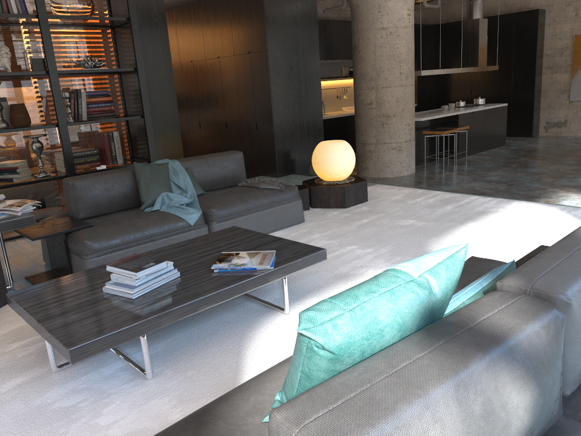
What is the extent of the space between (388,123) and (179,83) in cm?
363

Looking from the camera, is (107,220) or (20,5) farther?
(20,5)

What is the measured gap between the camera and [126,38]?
18.5 feet

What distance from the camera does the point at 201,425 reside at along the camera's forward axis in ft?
4.51

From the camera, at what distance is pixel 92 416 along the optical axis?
81.0 inches

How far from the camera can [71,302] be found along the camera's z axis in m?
2.44

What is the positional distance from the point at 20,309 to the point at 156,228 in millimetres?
1347

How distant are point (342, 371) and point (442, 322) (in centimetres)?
29

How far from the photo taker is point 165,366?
239 cm

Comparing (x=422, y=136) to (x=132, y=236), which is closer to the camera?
(x=132, y=236)

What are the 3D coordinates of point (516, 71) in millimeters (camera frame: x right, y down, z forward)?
(5643, -3646, 12558)

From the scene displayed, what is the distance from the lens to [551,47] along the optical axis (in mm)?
12239

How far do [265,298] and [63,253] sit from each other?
5.17ft

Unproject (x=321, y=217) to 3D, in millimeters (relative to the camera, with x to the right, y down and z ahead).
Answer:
(304, -8, 4857)

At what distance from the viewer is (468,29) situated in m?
10.9

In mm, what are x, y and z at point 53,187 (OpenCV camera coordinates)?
(-2652, -345, 5619)

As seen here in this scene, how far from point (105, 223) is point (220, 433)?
2.64 metres

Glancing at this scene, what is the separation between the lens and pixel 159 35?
5.57 metres

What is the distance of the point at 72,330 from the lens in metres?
2.15

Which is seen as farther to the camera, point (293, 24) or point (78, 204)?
point (293, 24)

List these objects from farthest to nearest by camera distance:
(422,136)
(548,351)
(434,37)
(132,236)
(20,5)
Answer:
(434,37)
(422,136)
(20,5)
(132,236)
(548,351)

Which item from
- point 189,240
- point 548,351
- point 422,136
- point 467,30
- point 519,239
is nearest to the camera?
point 548,351

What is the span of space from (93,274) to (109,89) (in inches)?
147
